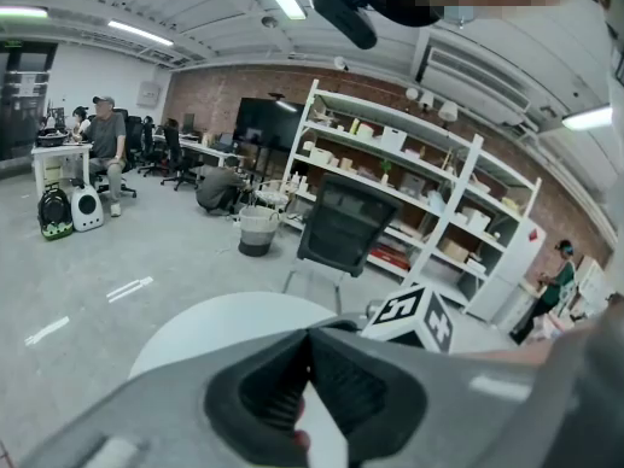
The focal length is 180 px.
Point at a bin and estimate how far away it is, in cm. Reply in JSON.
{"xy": [257, 230], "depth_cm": 155.5}
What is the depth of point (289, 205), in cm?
267.0
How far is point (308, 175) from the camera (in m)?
2.473
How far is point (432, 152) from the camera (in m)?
1.892
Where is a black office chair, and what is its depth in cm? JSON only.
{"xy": [342, 230], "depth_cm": 108.0}
